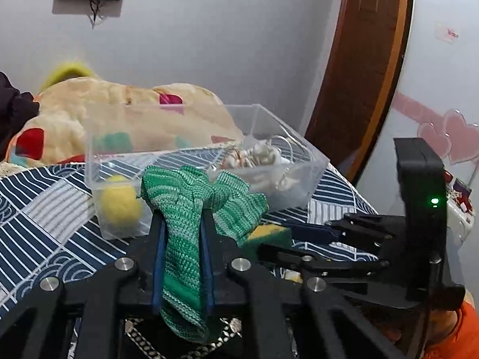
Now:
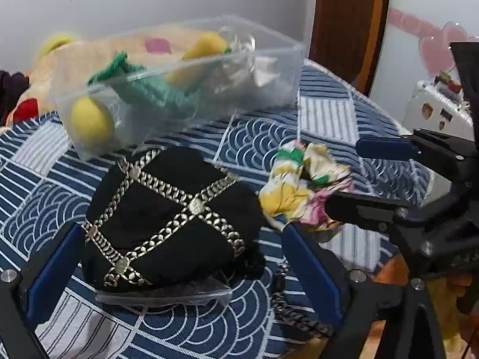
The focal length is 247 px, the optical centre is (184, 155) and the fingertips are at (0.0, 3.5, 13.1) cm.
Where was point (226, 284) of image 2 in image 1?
out of view
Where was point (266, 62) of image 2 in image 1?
[293, 170]
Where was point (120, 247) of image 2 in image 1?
[168, 354]
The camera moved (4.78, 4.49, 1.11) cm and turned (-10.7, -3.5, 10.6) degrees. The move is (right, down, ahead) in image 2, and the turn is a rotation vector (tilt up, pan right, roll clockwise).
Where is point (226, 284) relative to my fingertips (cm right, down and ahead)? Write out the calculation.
Match in image 1: out of view, so can't triangulate
Estimated depth ≈ 12.7 cm
Right of the camera ≈ 2.5 cm
Down from the camera ≈ 7.4 cm
Offset = (right, down, depth) - fingertips = (2.5, 7.4, 12.7) - (0.0, 3.5, 13.1) = (2.5, 3.9, -0.4) cm
Is that point where the fingertips would close? no
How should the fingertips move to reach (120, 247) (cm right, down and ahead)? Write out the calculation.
Match in image 1: (168, 354)
Lens distortion: too large to triangulate
Estimated depth ≈ 11.5 cm
Right of the camera ≈ -3.2 cm
Down from the camera ≈ 4.6 cm
Offset = (right, down, depth) - fingertips = (-3.2, 4.6, 11.5) - (0.0, 3.5, 13.1) = (-3.2, 1.1, -1.6) cm
Is that point where the fingertips would close? maybe
